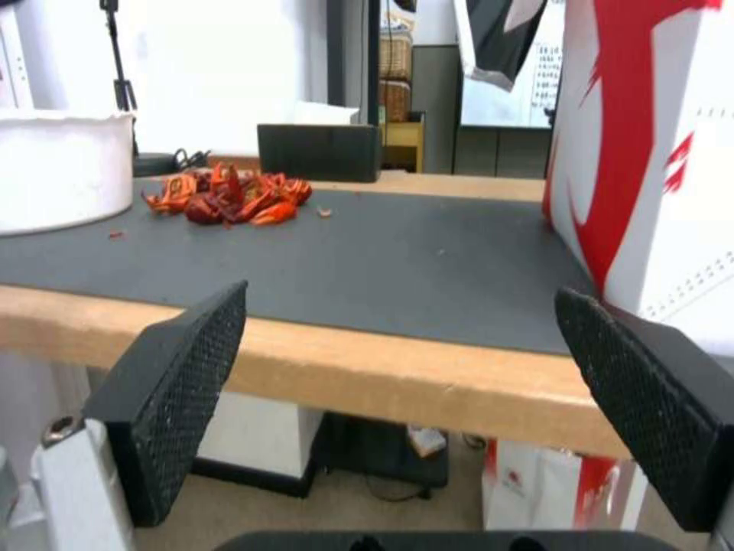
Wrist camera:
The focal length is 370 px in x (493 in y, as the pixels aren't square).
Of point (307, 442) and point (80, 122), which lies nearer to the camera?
Point (80, 122) sits closer.
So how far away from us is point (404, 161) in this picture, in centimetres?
Roughly 253.5 cm from the viewpoint.
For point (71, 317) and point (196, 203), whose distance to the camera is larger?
I'd go with point (196, 203).
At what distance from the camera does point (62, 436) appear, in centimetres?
Roughly 6.3 cm.
